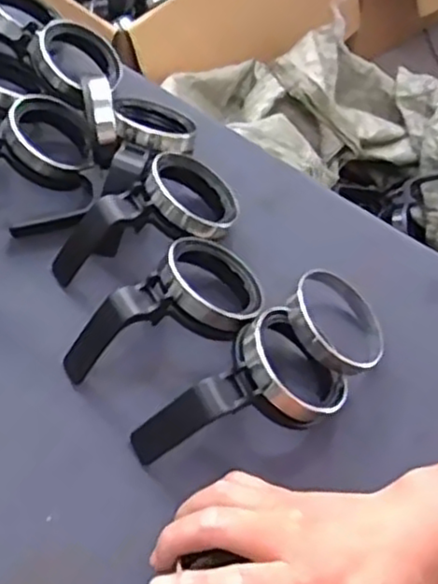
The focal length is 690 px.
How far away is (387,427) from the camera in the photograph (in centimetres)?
45.2

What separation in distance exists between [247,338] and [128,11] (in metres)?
0.772

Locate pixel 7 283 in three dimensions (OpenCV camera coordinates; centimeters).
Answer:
(-14.8, -0.6, 47.9)

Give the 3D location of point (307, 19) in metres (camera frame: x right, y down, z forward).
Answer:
(0.134, -0.415, 1.055)

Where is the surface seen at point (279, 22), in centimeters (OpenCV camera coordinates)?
(9.3, -41.2, 106.1)

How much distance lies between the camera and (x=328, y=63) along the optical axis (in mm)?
887

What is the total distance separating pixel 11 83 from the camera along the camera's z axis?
1.860 feet

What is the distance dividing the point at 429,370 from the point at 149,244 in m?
0.207

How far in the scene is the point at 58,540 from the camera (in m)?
0.391

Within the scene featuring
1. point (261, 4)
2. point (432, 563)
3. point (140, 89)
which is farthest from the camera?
point (261, 4)

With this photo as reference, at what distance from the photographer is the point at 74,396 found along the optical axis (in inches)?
17.30

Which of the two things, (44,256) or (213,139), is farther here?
(213,139)

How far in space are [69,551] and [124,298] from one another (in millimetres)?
148

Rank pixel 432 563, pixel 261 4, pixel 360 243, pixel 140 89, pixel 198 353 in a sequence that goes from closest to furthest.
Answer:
pixel 432 563
pixel 198 353
pixel 360 243
pixel 140 89
pixel 261 4

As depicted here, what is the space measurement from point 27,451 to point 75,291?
0.386 feet

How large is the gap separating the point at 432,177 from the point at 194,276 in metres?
0.492

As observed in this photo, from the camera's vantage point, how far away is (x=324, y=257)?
0.517 meters

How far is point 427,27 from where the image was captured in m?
1.241

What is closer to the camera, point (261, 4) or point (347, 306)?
point (347, 306)

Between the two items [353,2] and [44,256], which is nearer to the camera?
[44,256]

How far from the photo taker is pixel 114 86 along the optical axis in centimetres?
57.0

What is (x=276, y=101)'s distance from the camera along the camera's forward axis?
34.74 inches

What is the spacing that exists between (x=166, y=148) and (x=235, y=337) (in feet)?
0.521
